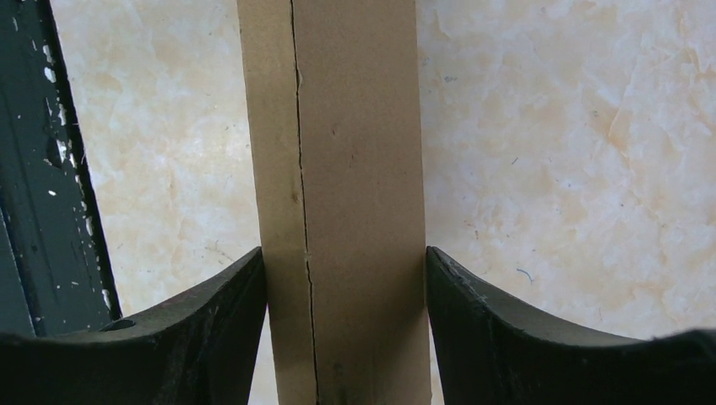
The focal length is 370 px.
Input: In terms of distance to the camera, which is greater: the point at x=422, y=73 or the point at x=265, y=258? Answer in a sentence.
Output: Comparing how far the point at x=422, y=73 and the point at x=265, y=258 are from the camera, the farther is the point at x=422, y=73.
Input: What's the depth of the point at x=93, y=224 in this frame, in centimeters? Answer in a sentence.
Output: The camera sees the point at x=93, y=224 at a depth of 30.5 cm.
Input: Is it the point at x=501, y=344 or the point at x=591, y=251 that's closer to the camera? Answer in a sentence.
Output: Out of the point at x=501, y=344 and the point at x=591, y=251, closest to the camera is the point at x=501, y=344.
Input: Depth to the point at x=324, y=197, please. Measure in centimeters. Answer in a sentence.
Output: Seen from the camera, the point at x=324, y=197 lies at a depth of 12.0 cm.
